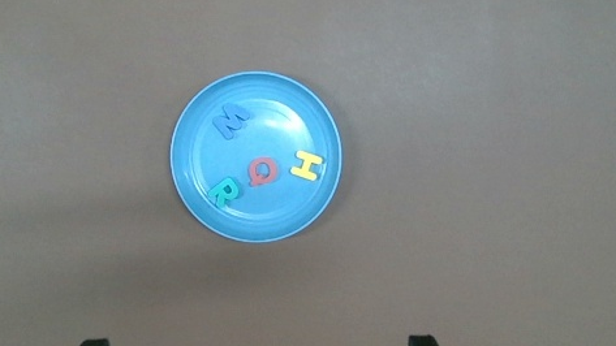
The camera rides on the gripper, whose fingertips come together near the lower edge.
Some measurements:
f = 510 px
Prompt: Is it a move to the right to line the TCP up with the blue plate at (x=255, y=148)? (Y/N)
Response: N

Prompt: If we only count the gripper's forward direction, how far is the blue plate at (x=255, y=148) from the fingertips? Reply in plain English.
Response: The along-axis distance from the fingertips to the blue plate at (x=255, y=148) works out to 44.1 cm.

Prompt: Estimate the vertical offset, in the end effector's frame, from the end-effector axis to the blue plate at (x=255, y=148). Reply in plain English.
Response: To line the gripper up with the blue plate at (x=255, y=148) in its own frame, it must move 2.3 cm up.

